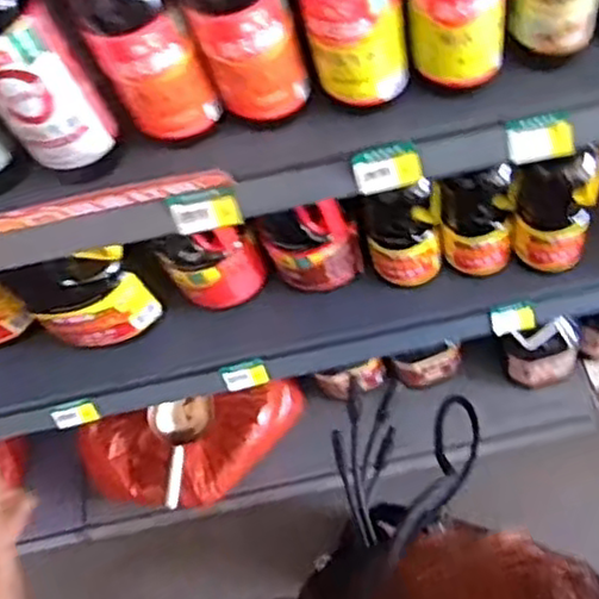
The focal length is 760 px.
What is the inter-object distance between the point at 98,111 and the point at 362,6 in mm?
210

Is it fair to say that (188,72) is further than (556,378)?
No

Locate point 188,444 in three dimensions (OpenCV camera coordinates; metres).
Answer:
(-0.170, 0.229, 1.276)

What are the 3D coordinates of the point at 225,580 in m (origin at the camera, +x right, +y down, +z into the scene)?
(-0.142, 0.574, 1.645)

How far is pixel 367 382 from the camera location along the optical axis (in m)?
1.273

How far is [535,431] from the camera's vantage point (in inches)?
50.46

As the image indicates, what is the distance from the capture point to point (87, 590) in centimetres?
160.9

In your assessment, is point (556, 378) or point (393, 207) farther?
point (556, 378)

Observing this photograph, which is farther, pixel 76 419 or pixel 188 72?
pixel 76 419

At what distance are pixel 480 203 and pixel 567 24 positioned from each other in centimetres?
30.6

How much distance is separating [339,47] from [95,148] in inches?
7.89

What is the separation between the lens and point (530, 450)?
50.68 inches

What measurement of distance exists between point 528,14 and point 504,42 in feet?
0.114

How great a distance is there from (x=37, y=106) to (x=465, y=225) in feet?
1.592

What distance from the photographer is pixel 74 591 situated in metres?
1.599

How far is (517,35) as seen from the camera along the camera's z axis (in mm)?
557

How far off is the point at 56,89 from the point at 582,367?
3.382 ft

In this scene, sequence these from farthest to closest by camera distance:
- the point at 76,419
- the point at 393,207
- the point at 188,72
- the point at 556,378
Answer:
the point at 556,378 > the point at 76,419 > the point at 393,207 > the point at 188,72

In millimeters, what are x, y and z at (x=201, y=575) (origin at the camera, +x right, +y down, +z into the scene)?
(-190, 562, 1646)

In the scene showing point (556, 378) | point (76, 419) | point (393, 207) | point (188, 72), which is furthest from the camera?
point (556, 378)

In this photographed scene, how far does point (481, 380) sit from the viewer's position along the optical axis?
1285mm

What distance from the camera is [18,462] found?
52.76 inches

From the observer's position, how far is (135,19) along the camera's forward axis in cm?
50.5
